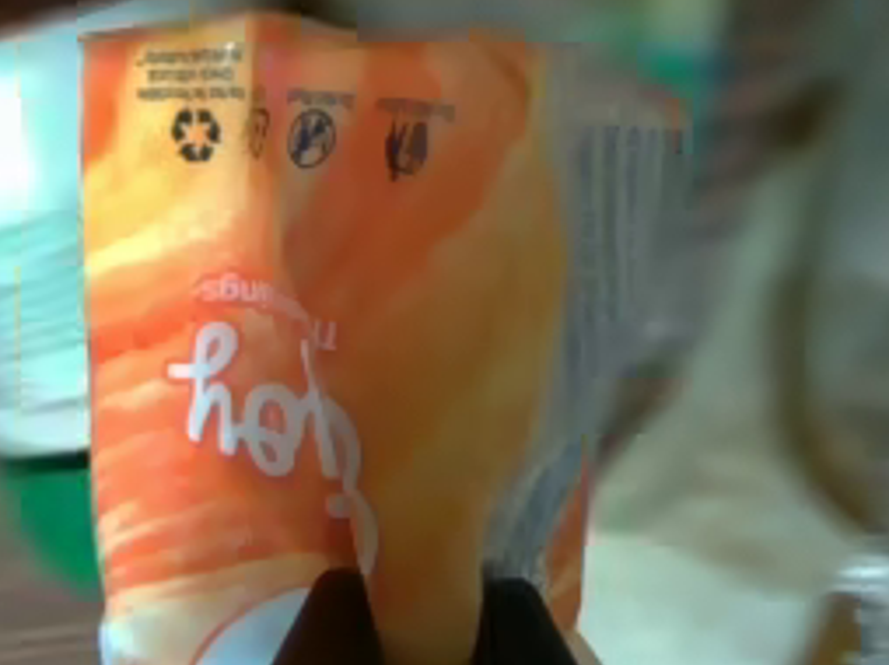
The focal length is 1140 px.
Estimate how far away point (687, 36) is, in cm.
17.4
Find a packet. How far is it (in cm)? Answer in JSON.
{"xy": [379, 208], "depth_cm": 8.8}
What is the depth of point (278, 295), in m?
0.088
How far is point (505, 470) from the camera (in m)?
0.085
